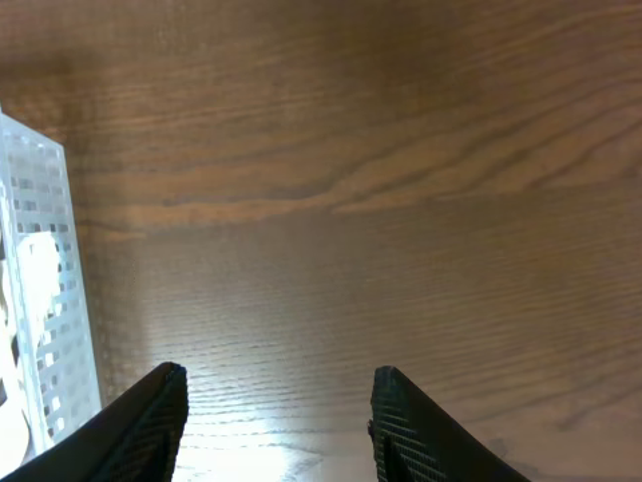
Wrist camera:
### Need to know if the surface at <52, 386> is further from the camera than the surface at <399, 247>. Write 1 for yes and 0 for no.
0

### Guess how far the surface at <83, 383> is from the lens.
0.291 m.

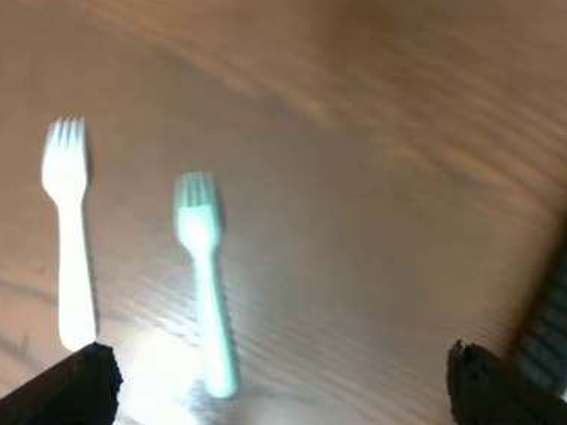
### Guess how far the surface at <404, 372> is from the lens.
0.347 m.

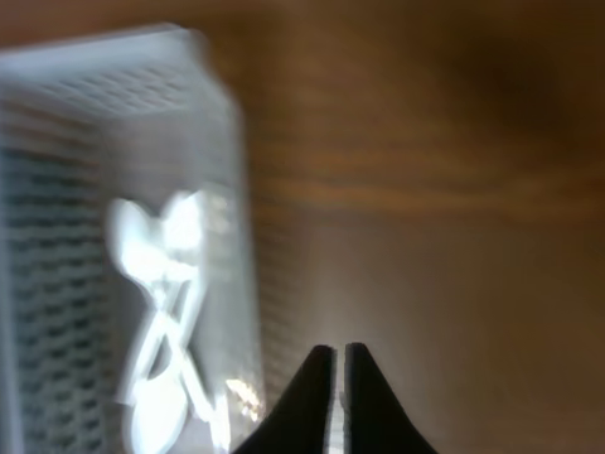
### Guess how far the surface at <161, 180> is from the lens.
0.306 m.

